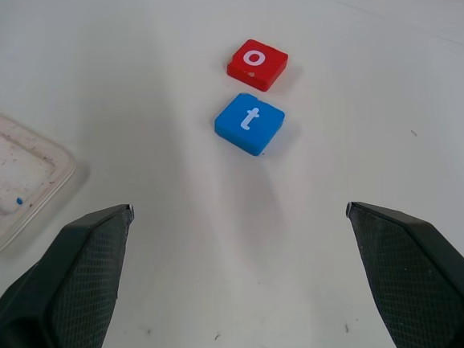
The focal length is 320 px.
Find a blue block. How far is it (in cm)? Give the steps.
Position in the image: (250, 121)
Endpoints: (225, 108), (273, 136)
Apparent size = sqrt((273 - 225)^2 + (136 - 108)^2) = 56 px
Physical size ≈ 3.4 cm
Depth = focal length * physical size / apparent size = 320 * 3.4 / 56 = 19.4 cm
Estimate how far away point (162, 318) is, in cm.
13.8
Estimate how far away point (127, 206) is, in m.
0.10
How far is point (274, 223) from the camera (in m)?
0.17
